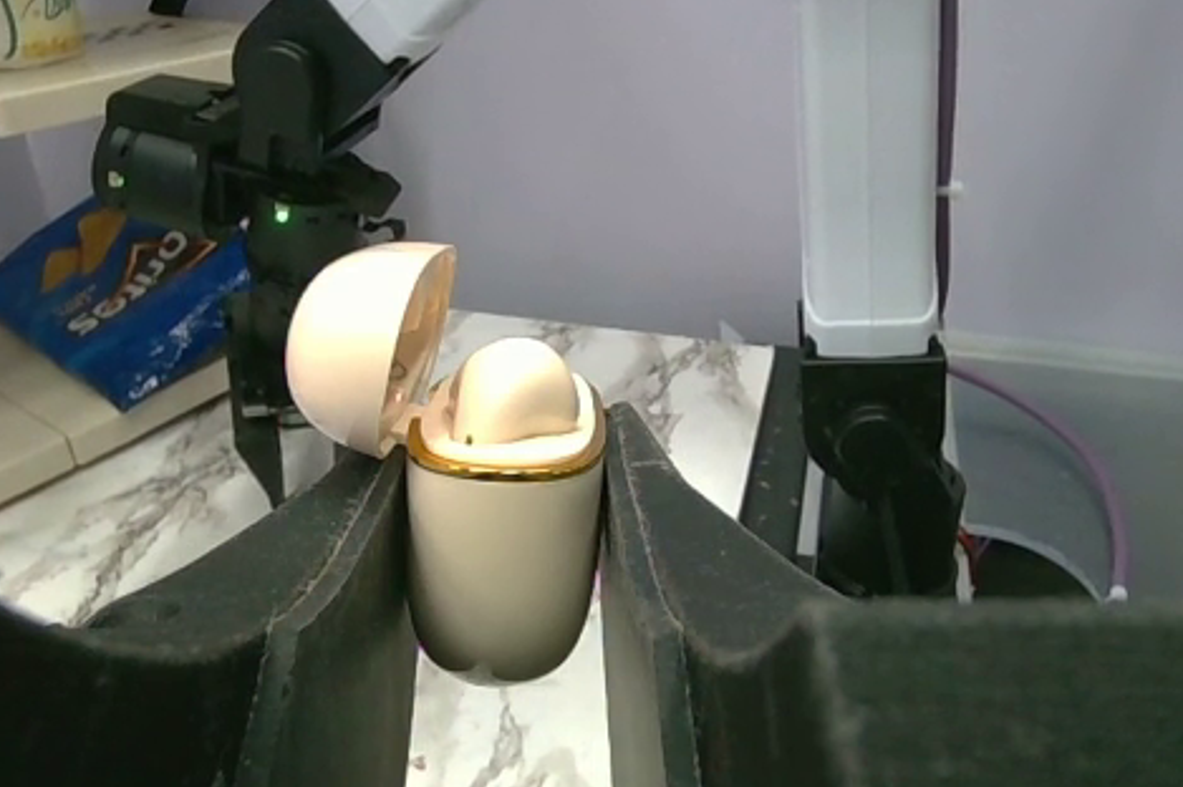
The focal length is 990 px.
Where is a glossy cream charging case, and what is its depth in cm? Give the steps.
Position in the image: (503, 442)
Edge pixels: (368, 248), (574, 644)
Apparent size = √((574 - 368)² + (644 - 248)²) = 446 px
True size ≈ 5.2 cm
Distance from the camera = focal length · true size / apparent size = 990 · 5.2 / 446 = 11.5 cm
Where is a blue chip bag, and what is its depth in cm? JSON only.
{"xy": [114, 293], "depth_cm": 71.0}
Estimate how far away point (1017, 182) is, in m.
0.691
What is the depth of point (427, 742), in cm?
42.7
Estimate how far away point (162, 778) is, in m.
0.046
